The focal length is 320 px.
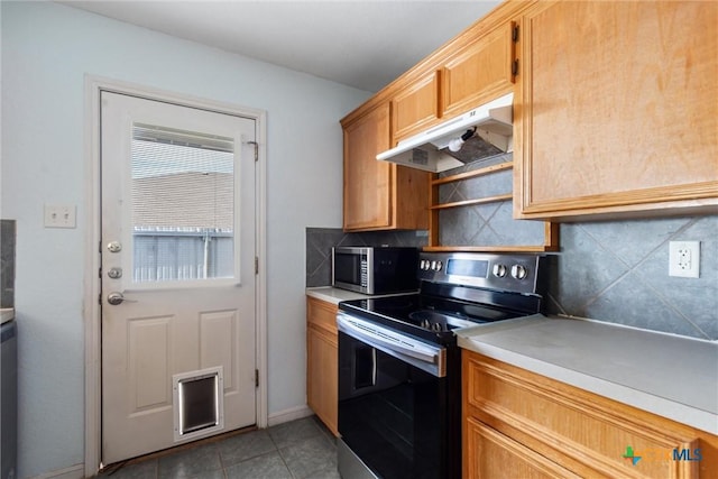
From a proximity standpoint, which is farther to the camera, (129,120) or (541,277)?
(129,120)

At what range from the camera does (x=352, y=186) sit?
2287mm

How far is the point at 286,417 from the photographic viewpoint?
2156 millimetres

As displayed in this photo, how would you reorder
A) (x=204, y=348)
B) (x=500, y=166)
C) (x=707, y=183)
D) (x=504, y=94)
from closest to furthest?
(x=707, y=183) < (x=504, y=94) < (x=500, y=166) < (x=204, y=348)

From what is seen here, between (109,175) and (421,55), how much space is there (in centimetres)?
196

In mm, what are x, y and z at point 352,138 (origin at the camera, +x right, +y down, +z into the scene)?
(-44, -716, 2283)

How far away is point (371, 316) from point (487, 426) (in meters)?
0.58

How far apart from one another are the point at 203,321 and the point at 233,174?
0.92m

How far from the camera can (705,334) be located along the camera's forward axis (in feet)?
3.34

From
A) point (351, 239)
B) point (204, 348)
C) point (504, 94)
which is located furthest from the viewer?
point (351, 239)

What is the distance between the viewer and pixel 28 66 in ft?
5.12

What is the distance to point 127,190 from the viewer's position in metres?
1.75

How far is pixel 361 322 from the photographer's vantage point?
1480mm

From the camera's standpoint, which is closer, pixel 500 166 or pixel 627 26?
pixel 627 26

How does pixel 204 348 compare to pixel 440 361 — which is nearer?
pixel 440 361

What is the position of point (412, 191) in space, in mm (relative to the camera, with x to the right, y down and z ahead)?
(324, -293, 1956)

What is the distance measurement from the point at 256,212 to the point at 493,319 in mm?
1523

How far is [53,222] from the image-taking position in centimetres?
159

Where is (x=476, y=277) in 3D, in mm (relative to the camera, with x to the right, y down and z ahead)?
(585, 190, 1605)

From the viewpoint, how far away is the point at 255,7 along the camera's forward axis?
1.62m

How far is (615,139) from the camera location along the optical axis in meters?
0.98

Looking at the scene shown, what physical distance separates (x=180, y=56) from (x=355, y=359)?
1982 mm

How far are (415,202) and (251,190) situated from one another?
3.44 ft
